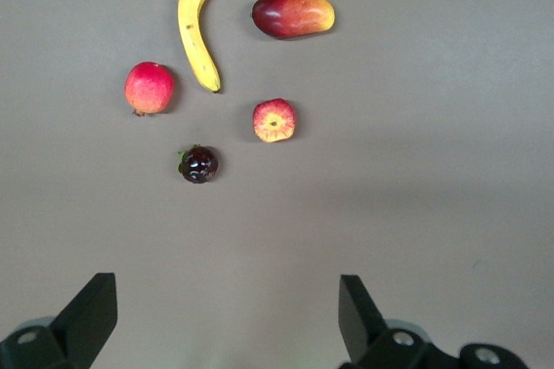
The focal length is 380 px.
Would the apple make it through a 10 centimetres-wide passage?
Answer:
yes
